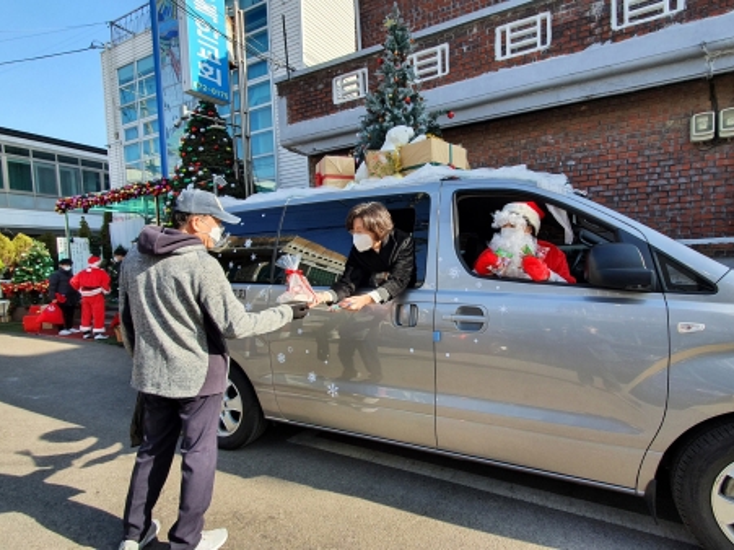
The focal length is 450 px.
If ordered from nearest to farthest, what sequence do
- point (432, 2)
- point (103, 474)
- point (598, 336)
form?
point (598, 336) → point (103, 474) → point (432, 2)

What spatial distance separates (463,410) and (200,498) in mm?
1420

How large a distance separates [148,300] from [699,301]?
2592 millimetres

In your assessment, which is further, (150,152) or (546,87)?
(150,152)

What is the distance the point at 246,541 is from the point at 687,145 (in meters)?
6.00

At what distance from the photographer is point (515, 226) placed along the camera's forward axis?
2768 millimetres

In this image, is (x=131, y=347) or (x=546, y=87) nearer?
(x=131, y=347)

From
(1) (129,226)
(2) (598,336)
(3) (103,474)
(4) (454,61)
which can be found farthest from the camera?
(1) (129,226)

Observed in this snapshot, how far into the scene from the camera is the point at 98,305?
30.7 ft

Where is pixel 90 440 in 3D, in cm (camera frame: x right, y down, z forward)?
(-235, 141, 400)

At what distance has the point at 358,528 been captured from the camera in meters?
2.53

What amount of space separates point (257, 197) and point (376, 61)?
15.3ft

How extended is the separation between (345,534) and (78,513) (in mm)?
1670

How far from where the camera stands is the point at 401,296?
2.69 meters

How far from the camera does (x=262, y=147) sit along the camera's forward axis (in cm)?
1248

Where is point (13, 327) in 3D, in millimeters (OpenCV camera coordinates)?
(-8335, 1256, 11180)

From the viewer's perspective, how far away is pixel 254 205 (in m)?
3.62

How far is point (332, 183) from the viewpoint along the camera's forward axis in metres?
4.64

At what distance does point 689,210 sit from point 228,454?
559 centimetres

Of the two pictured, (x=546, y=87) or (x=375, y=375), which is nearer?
(x=375, y=375)

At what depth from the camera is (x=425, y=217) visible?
2.76 metres

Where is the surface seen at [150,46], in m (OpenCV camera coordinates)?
(-7.18, -7.63, 15.50)

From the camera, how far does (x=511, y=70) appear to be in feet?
19.9
